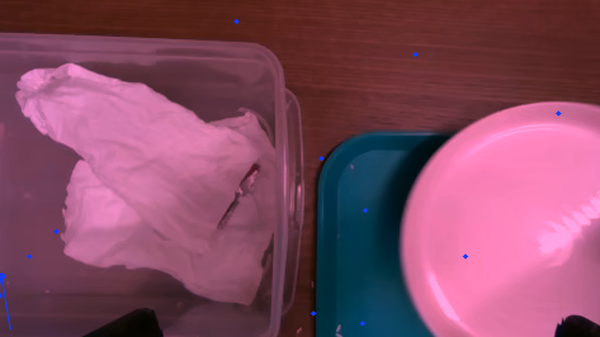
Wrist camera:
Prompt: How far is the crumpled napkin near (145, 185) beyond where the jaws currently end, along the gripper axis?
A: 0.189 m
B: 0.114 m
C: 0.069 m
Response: A: 0.189 m

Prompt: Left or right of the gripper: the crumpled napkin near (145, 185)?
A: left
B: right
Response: A: left

